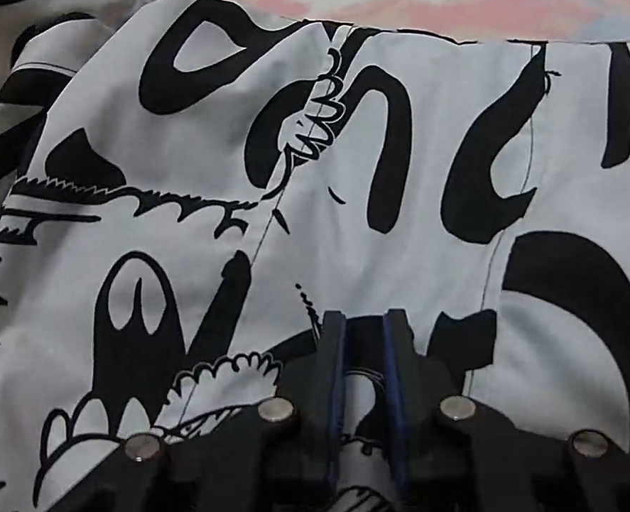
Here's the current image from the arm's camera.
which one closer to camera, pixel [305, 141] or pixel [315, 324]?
pixel [315, 324]
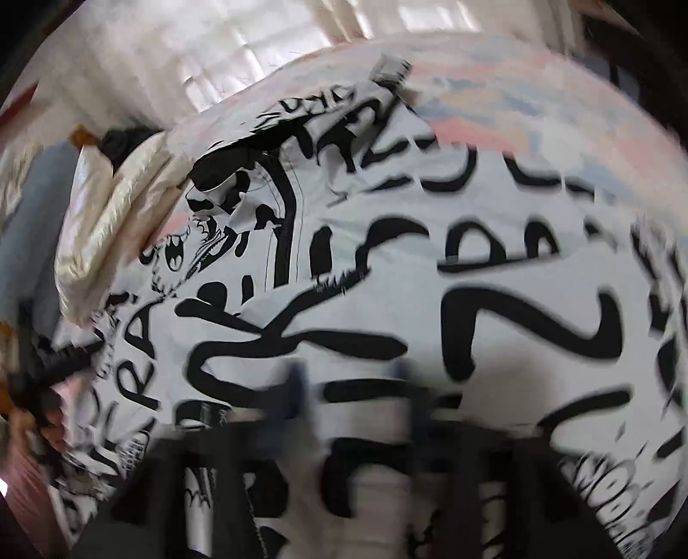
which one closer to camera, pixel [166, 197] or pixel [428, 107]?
pixel [428, 107]
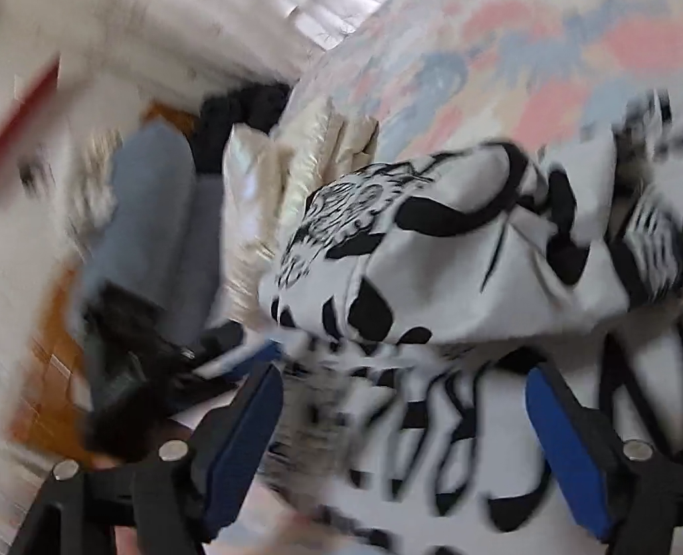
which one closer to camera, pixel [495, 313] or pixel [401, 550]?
pixel [495, 313]
